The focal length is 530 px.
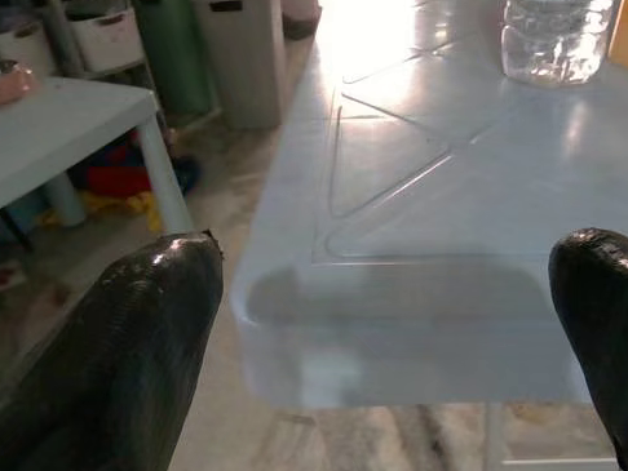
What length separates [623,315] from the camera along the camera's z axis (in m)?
0.075

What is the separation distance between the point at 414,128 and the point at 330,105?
6.2 cm

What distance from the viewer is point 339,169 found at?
258 millimetres

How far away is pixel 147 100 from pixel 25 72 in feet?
0.972

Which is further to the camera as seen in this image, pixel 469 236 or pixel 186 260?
pixel 469 236

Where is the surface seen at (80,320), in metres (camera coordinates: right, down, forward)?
(-0.030, 0.011, 0.070)

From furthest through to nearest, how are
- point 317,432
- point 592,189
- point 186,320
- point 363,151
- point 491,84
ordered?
point 317,432 > point 491,84 > point 363,151 > point 592,189 > point 186,320

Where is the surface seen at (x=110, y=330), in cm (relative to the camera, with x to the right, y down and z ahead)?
(-2.5, 1.2, 6.8)

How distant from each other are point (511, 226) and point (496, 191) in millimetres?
27

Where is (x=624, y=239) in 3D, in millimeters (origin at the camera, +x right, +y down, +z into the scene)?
(54, 1, 87)

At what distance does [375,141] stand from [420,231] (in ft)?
0.287

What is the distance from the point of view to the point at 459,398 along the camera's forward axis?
184mm

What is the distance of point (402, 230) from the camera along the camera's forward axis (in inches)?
8.34

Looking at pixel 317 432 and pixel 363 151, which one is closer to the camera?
pixel 363 151

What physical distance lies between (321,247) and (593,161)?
14.5 cm

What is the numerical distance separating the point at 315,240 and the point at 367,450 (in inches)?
32.11

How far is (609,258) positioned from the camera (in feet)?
0.270

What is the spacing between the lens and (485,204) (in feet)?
0.733

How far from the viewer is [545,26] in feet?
1.013

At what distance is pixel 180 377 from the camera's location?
0.279 ft

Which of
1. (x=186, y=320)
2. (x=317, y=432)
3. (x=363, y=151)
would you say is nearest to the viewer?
(x=186, y=320)

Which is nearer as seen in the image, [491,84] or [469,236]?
[469,236]

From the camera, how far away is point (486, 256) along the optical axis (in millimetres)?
195
